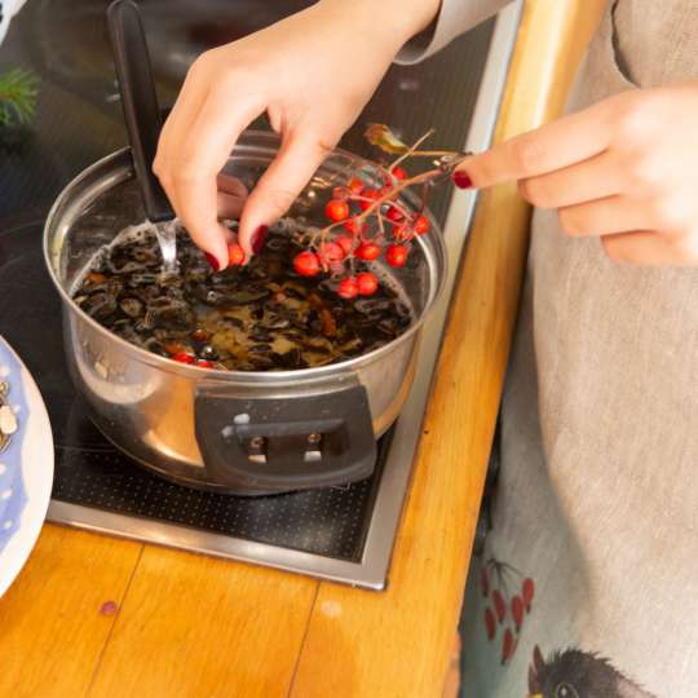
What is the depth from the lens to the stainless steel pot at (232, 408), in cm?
53.6
